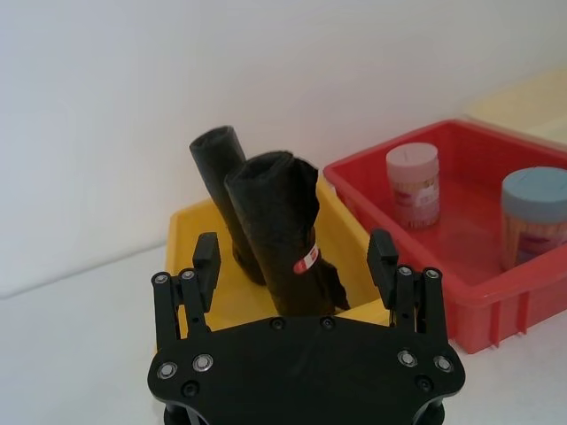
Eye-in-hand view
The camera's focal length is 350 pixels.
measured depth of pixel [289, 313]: 26.3 cm
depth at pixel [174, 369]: 10.5 cm
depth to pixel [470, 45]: 47.3 cm
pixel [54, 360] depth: 36.9 cm
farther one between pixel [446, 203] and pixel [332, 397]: Pixel [446, 203]
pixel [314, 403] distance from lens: 9.6 cm
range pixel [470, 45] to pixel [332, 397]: 52.4 cm
